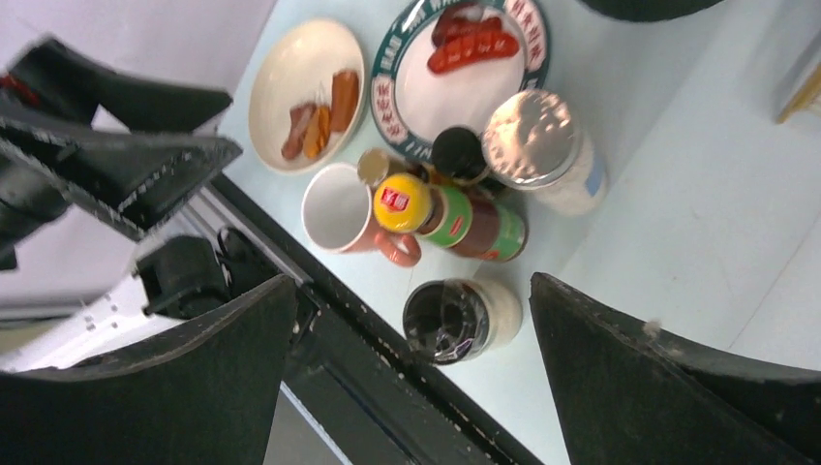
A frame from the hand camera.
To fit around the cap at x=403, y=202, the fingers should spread 34 mm.
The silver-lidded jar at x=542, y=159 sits 239 mm from the camera.
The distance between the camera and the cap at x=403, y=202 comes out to 235 mm.
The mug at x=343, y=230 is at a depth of 418 mm.
